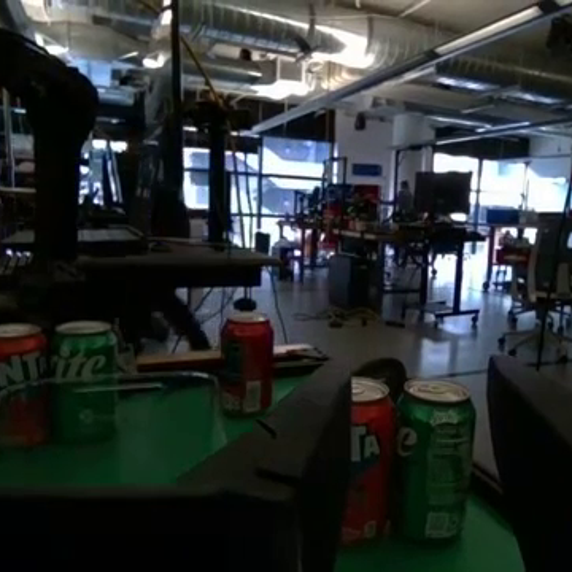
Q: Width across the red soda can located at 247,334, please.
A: 58 millimeters
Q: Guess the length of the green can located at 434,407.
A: 123 millimeters
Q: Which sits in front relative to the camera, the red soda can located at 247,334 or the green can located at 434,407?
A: the green can
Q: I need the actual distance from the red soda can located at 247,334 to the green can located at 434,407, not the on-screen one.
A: 305 millimeters
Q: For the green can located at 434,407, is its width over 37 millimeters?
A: yep
